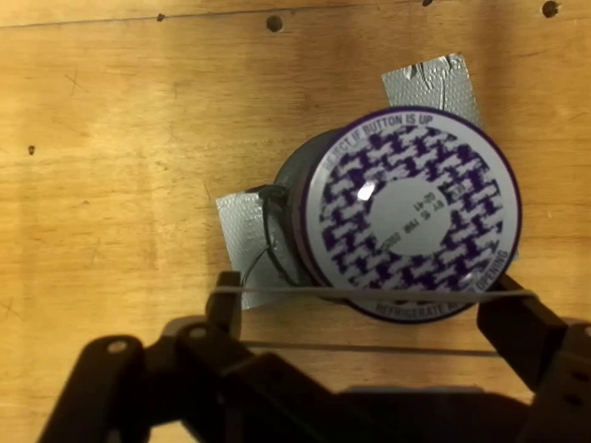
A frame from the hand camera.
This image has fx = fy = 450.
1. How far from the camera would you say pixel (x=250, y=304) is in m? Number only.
0.272
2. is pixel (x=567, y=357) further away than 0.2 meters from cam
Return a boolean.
False
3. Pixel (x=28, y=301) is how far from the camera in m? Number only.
0.275
